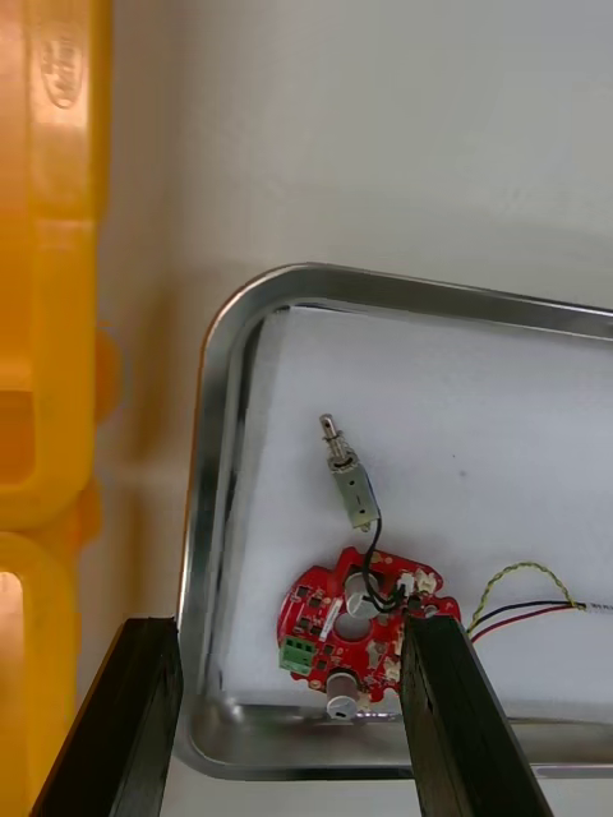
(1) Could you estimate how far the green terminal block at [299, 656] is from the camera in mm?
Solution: 244mm
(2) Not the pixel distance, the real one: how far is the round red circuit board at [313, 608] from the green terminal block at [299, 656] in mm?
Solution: 24mm
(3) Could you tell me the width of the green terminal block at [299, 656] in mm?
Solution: 17mm
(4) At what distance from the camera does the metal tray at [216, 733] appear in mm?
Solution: 255mm
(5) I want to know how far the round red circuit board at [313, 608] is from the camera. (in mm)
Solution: 247mm
